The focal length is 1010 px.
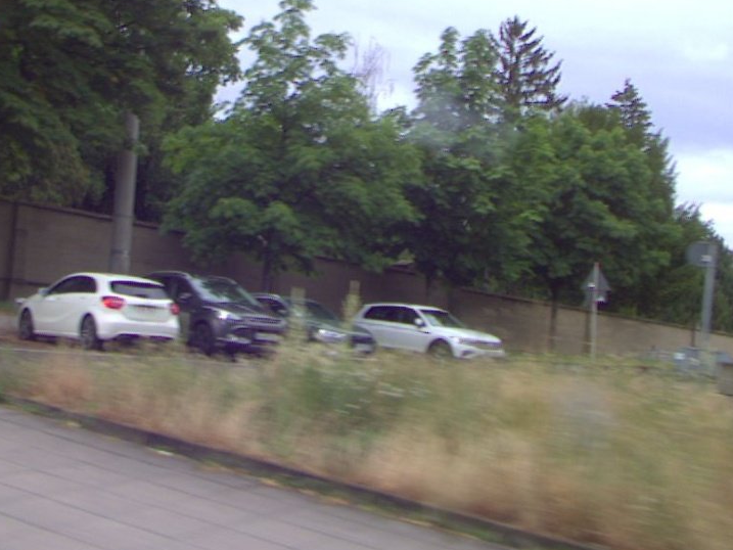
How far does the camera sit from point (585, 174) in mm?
34556

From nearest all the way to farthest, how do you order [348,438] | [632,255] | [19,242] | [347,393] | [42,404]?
[42,404], [348,438], [347,393], [19,242], [632,255]

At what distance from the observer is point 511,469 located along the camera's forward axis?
7257 mm

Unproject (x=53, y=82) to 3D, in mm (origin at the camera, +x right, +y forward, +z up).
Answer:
(-6469, 20212, 3835)

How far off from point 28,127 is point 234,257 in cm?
1235

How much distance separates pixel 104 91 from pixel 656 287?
29.6m

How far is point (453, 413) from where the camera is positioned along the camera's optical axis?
27.8 ft

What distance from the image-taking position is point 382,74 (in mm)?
42590

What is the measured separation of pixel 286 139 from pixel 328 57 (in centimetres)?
243

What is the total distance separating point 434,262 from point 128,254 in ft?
34.5

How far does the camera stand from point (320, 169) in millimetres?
25044

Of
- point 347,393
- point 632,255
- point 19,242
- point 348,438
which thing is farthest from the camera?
point 632,255

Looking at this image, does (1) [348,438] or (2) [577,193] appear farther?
(2) [577,193]

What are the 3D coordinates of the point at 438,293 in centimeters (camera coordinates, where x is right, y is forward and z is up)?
(253, 3718, -64)

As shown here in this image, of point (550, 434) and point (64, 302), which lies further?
point (64, 302)

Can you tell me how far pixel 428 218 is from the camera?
1193 inches

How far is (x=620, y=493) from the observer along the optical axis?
7066 mm

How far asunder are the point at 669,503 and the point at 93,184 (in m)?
36.5

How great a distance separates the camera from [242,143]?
27.3 meters

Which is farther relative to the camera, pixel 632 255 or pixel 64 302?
pixel 632 255

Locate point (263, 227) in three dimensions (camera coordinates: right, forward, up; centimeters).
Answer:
(-265, 2547, 117)

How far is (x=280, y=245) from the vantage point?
25.4m

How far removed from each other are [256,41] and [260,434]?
64.5 feet
